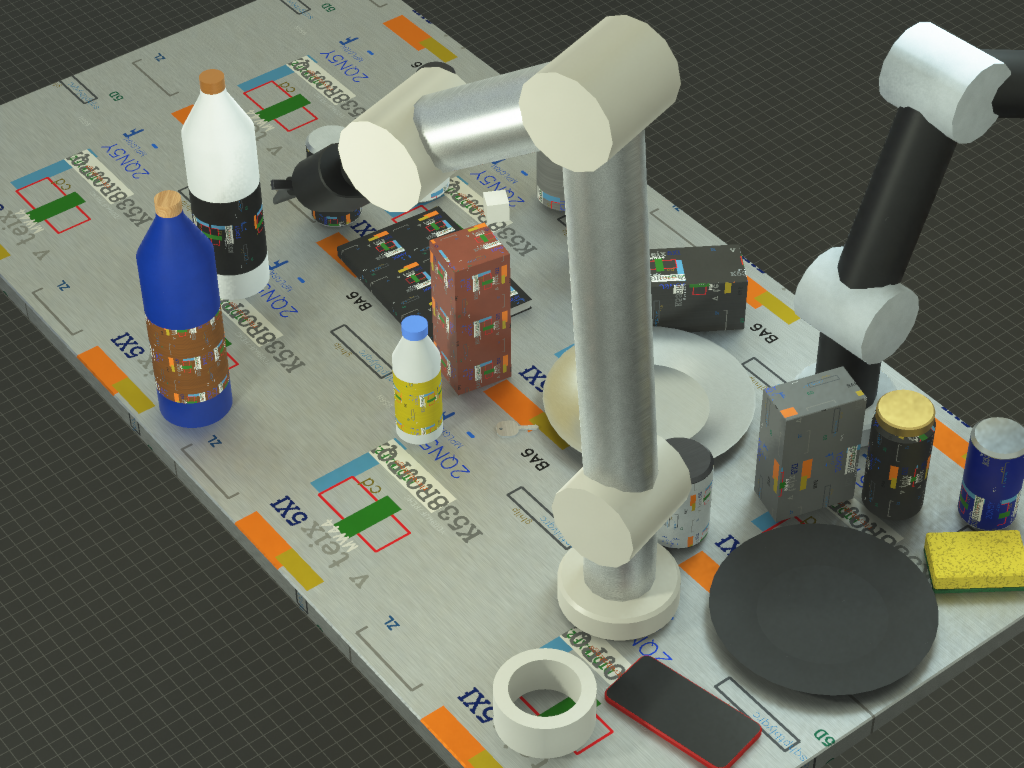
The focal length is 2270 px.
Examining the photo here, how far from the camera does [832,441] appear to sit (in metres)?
2.53

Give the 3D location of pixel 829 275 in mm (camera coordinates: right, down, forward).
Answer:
(359, -123, 2571)

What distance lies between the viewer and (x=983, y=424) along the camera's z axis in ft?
8.27

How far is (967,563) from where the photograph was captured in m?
2.50

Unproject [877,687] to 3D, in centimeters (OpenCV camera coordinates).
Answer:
(38.3, 31.8, 238.4)

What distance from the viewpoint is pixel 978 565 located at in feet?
8.18

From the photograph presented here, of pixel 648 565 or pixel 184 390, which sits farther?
pixel 184 390

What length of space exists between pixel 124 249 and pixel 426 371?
0.56m

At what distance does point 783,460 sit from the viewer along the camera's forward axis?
251.4 cm

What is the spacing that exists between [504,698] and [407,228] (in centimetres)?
81.9

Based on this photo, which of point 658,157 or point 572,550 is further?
point 658,157

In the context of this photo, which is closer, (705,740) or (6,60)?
(705,740)

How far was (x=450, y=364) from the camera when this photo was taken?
2.73 m

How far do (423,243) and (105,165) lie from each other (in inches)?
18.74

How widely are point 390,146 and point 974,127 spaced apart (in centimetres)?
67.8

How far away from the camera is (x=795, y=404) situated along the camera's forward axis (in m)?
2.49

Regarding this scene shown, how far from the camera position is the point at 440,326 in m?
2.72
